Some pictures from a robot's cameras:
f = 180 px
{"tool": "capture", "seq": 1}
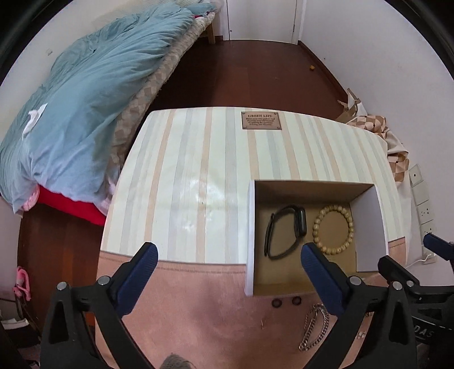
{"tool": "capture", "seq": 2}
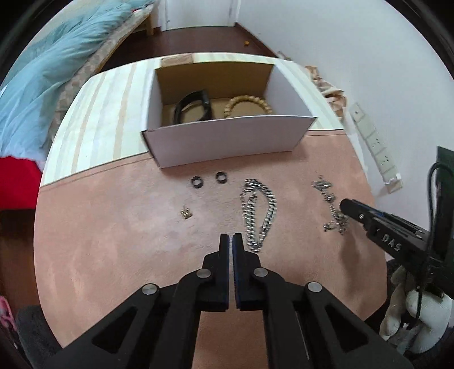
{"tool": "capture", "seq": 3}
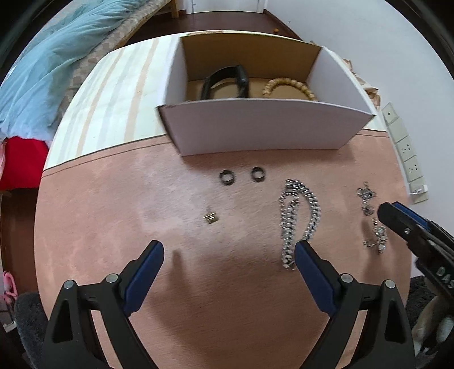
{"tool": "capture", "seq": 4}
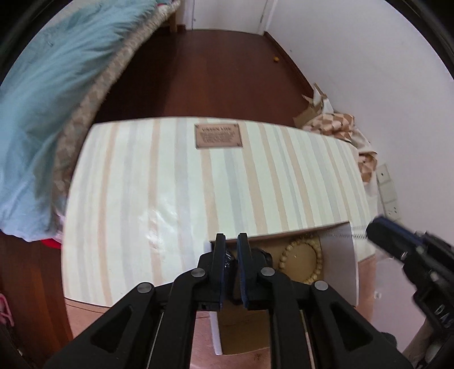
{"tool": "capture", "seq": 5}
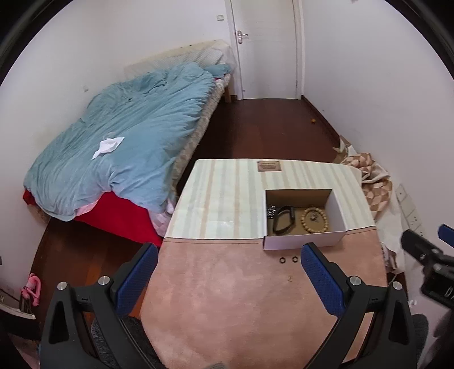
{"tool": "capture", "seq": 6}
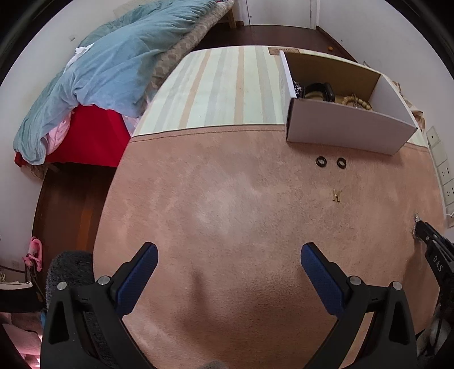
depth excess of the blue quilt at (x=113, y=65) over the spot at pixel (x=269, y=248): 0.068 meters
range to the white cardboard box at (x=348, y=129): 0.153 meters
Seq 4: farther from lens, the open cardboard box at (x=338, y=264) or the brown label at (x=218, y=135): the brown label
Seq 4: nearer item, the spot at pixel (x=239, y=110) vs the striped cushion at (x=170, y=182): the striped cushion at (x=170, y=182)
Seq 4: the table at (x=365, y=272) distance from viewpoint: 0.231 meters
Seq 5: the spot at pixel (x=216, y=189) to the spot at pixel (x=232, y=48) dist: 2.158 meters
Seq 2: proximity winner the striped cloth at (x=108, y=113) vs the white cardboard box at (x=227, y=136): the white cardboard box
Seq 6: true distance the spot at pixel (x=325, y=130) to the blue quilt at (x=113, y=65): 0.406 meters
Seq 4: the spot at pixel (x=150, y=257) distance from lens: 0.198 meters
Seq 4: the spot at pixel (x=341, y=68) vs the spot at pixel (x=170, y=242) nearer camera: the spot at pixel (x=170, y=242)
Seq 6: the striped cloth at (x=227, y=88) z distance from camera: 0.256 meters
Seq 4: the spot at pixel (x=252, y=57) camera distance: 1.169 meters
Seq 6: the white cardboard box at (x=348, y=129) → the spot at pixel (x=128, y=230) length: 0.293 meters
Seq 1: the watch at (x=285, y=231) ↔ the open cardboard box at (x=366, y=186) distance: 0.134 meters
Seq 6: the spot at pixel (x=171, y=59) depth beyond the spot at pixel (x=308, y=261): 0.300 meters
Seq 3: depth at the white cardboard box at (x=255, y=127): 0.128 meters
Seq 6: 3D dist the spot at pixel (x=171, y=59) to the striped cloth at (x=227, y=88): 0.324 meters
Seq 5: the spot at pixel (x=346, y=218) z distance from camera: 0.384 meters
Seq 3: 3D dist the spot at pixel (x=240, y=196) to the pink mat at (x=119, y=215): 0.117 meters
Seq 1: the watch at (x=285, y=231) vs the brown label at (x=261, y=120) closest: the watch
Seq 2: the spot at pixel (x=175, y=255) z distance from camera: 0.166 meters
